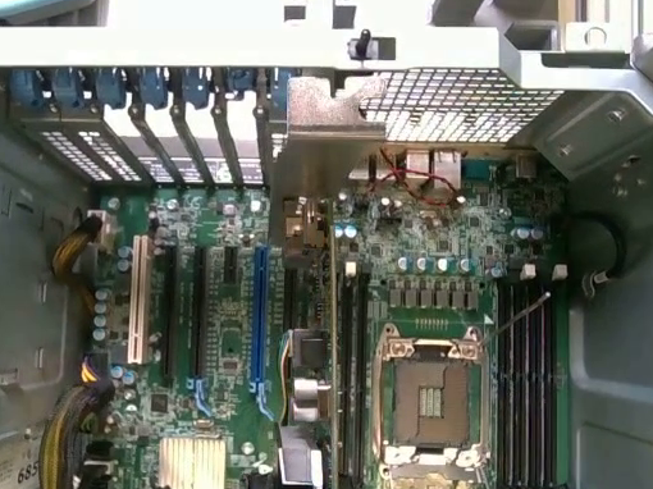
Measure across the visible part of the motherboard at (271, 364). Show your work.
True size ≈ 31.1 cm
Edges: (98, 366), (566, 362)
Size in pixels = √((566 − 98)² + (366 − 362)²) = 468 px
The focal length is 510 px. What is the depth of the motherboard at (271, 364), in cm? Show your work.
Depth = focal length × true size ÷ size in pixels = 510 × 31.1 ÷ 468 = 33.9 cm
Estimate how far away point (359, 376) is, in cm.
33.7
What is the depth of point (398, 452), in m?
0.330
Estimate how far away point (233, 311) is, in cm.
34.7
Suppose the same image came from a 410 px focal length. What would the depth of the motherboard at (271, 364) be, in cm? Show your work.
Depth = focal length × true size ÷ size in pixels = 410 × 31.1 ÷ 468 = 27.2 cm
